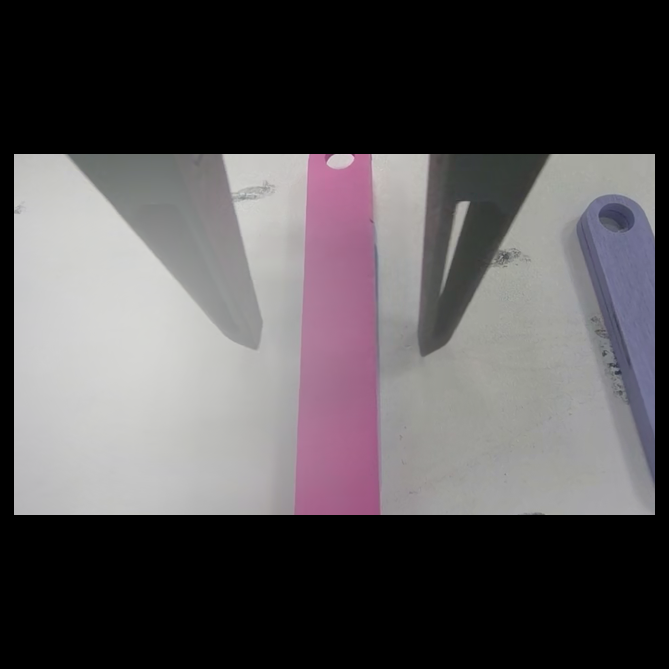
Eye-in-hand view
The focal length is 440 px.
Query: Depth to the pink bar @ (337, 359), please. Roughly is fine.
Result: 11 cm.
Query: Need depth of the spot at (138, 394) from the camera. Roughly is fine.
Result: 14 cm.
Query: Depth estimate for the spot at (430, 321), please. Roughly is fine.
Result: 11 cm.
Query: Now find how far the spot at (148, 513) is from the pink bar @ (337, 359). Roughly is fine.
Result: 7 cm.
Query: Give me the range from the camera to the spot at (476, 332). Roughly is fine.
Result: 13 cm.
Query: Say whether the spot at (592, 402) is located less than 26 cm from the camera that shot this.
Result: Yes.
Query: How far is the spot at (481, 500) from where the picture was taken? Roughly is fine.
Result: 11 cm.
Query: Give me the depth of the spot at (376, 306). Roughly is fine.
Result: 12 cm.
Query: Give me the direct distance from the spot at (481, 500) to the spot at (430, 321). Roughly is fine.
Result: 5 cm.
